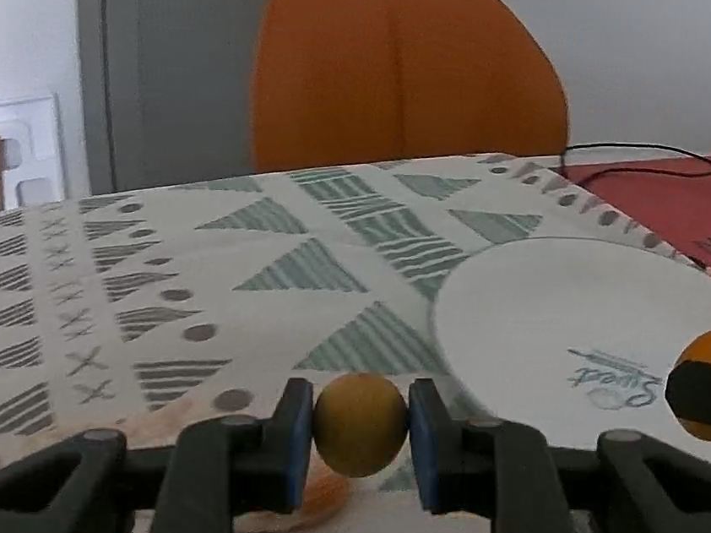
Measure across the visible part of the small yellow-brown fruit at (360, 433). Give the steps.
Physical span ≈ 2.3 cm
Edges: (360, 373), (360, 476)
Span in the image = 476 − 373 = 103 px
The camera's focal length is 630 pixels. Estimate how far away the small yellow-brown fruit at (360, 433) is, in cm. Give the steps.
Distance from the camera = focal length × physical span / span in the image = 630 × 2.3 / 103 = 14.1 cm
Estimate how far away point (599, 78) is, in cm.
111.3
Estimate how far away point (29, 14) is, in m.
1.332
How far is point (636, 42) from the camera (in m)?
1.007
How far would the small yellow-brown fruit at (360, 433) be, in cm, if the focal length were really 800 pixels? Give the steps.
Distance from the camera = focal length × physical span / span in the image = 800 × 2.3 / 103 = 17.9 cm
